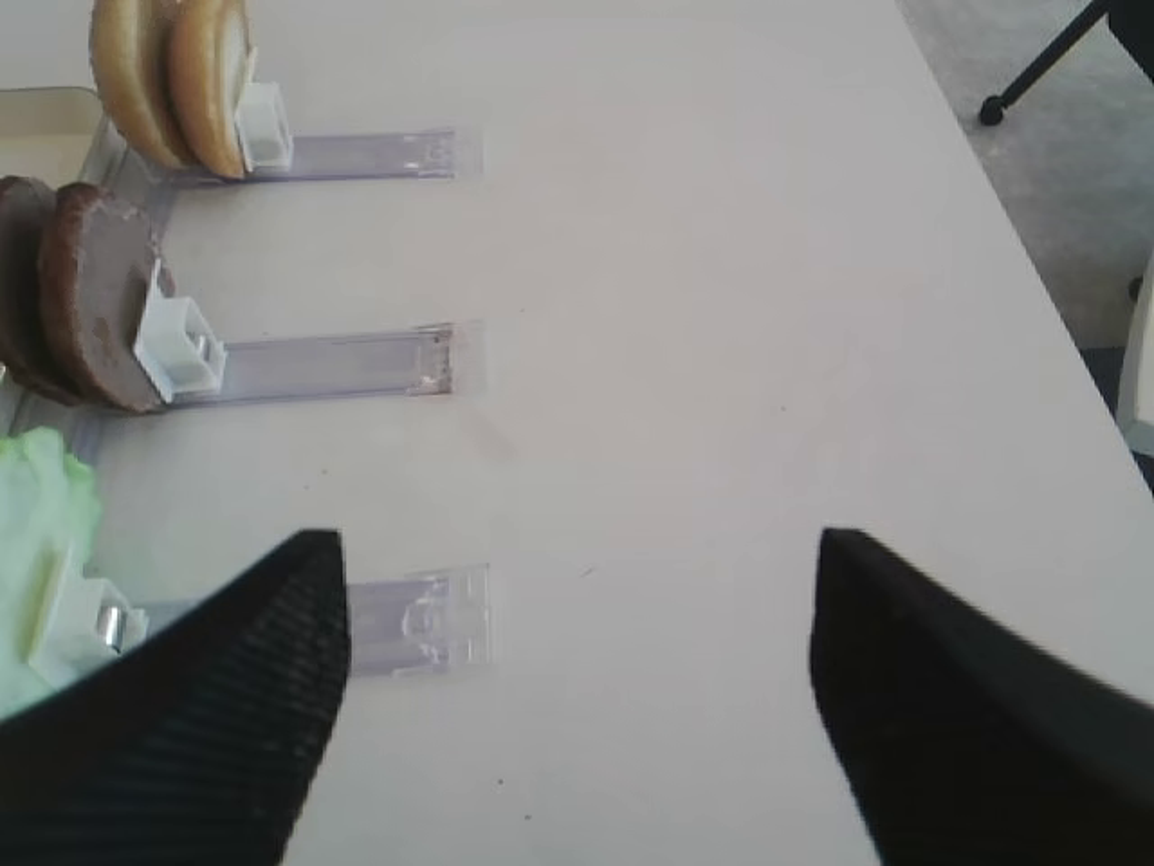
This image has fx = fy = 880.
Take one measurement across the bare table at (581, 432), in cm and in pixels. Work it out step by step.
Physical size ≈ 39.2 cm
Edges: (109, 432), (1115, 432)
Size in pixels = 1115 - 109 = 1006 px
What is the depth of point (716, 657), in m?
0.292
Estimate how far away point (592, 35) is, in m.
0.510
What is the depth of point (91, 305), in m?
0.280
